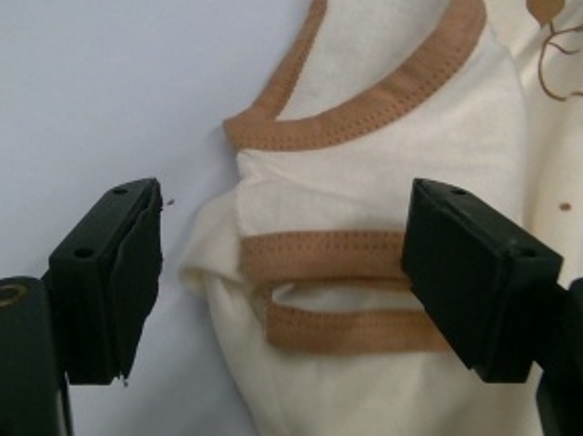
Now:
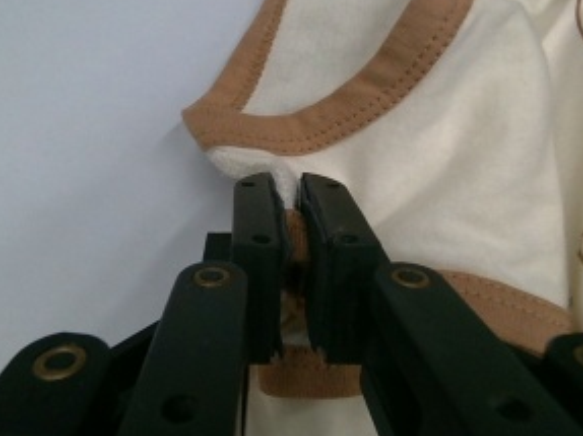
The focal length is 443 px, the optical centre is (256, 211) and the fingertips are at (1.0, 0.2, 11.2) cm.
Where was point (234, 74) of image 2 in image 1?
[272, 92]
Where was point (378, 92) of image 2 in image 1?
[395, 101]
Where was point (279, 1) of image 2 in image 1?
[311, 31]
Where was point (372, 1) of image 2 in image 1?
[389, 34]
